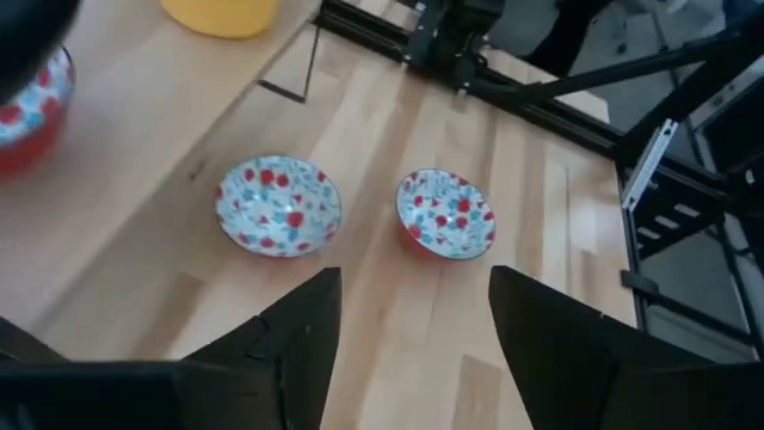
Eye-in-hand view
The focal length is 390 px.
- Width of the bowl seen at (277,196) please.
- Approximately 11.9cm
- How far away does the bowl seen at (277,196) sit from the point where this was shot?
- Approximately 42.4cm
